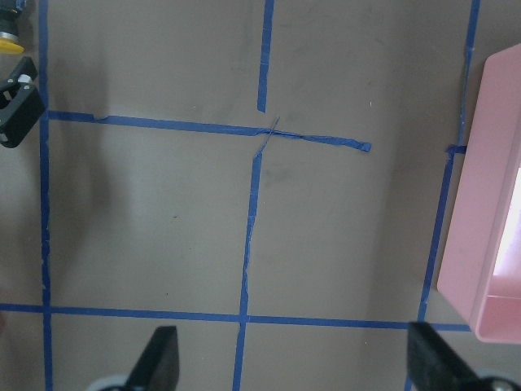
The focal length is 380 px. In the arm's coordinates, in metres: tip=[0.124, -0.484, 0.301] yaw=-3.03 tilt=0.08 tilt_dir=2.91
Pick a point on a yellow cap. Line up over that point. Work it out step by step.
Yellow cap: at (10, 46)
Spot straight below the gripper: (255, 212)
Offset right in the picture ≈ -0.247 m
Offset up in the picture ≈ 0.187 m
Picture right, in the arm's axes = (cos(yaw), sin(yaw)) = (cos(-3.03), sin(-3.03)) = (-0.994, -0.111)
Picture up, in the arm's axes = (-sin(yaw), cos(yaw)) = (0.111, -0.994)
Move = offset right × picture right + offset up × picture up = -0.247 × (-0.994, -0.111) + 0.187 × (0.111, -0.994) = (0.266, -0.158) m
Target = tip + move = (0.124, -0.484) + (0.266, -0.158) = (0.390, -0.642) m
Length of the move = √(0.266² + (-0.158)²) = 0.309 m
Lined up before moving (within 0.02 m)? 0.309 ≥ 0.02, so no
